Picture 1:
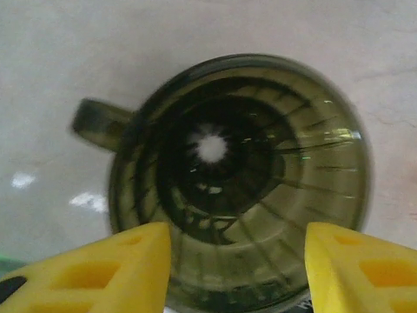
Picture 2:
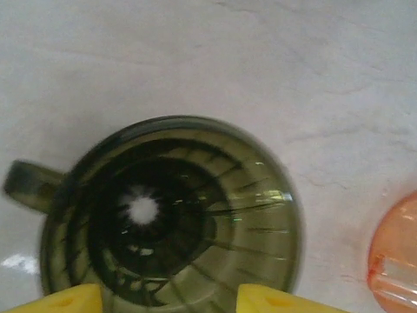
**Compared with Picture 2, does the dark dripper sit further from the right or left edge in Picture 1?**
left

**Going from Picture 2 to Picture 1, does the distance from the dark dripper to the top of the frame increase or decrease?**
decrease

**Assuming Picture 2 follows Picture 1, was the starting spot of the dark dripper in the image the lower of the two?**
no

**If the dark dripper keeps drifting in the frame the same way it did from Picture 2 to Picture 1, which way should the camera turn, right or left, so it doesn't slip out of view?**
right

